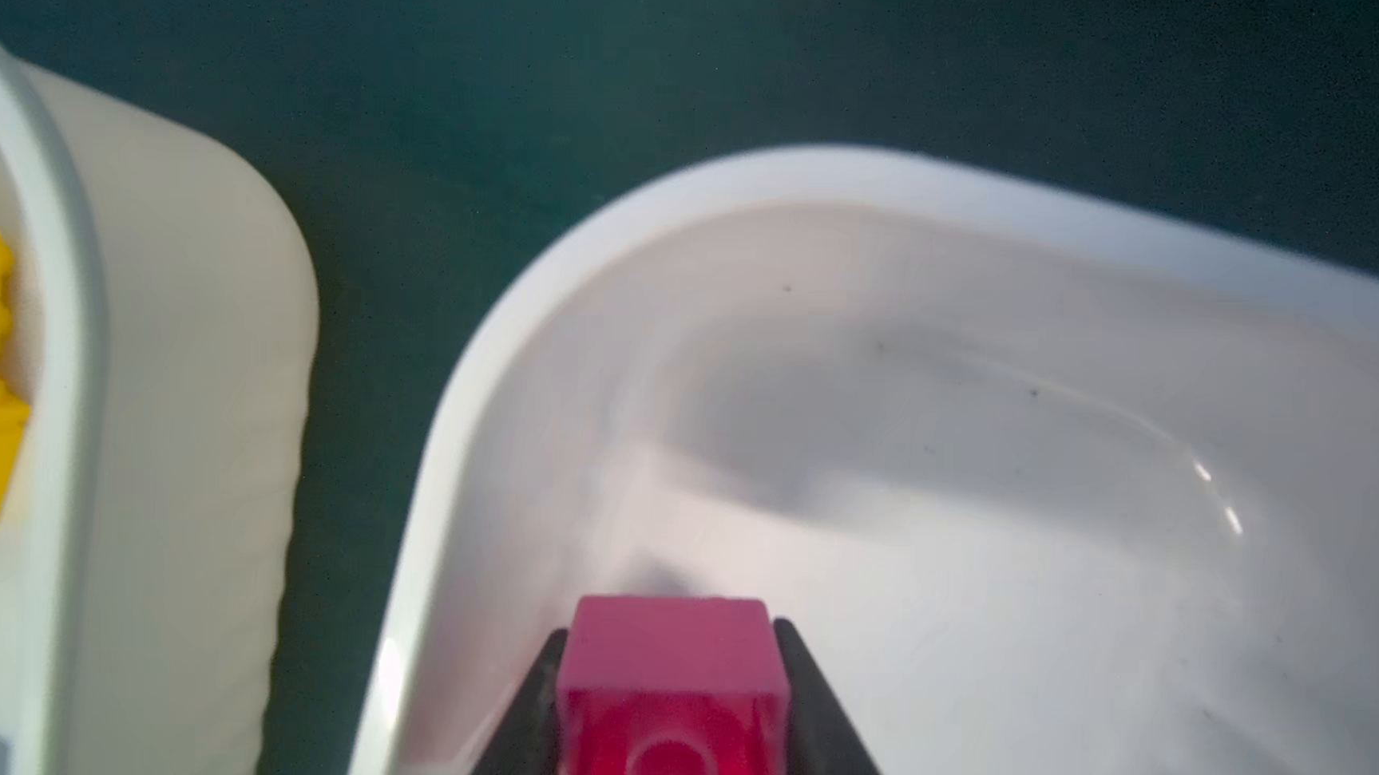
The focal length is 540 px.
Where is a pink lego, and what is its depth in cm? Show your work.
Location: (673, 682)
Edge pixels: (560, 730), (786, 730)
Apparent size = 786 − 560 = 226 px
Actual size ≈ 3.0 cm
Depth = focal length × actual size / apparent size = 540 × 3.0 / 226 = 7.2 cm
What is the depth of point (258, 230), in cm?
11.5
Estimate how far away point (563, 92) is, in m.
0.127
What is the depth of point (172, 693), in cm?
10.6
